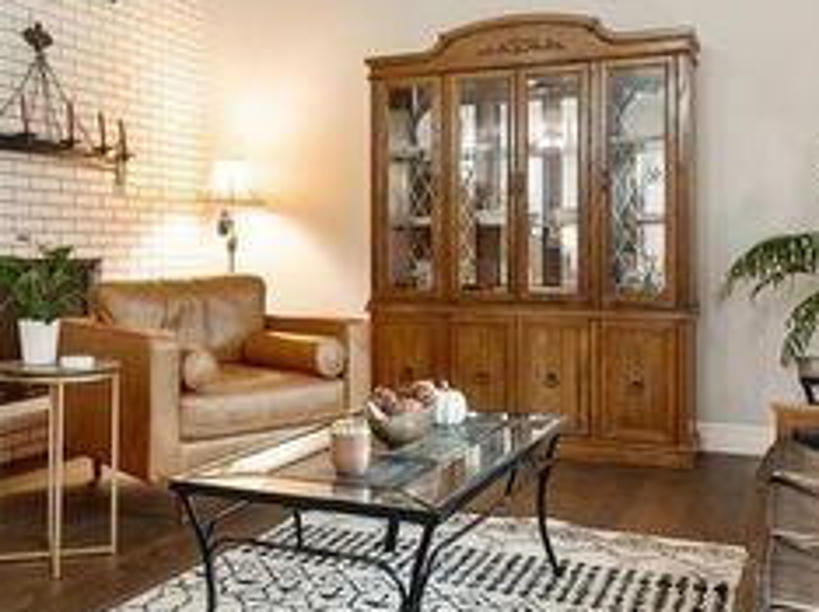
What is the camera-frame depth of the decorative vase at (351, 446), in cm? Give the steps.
Edge pixels: (352, 415), (352, 478)
Physical span parallel to the image plane ≈ 14.8 cm
Apparent span = 478 − 415 = 63 px
Focal length ≈ 1030 px
Distance from the camera = focal length × physical span ÷ apparent span = 1030 × 14.8 ÷ 63 = 242.0 cm
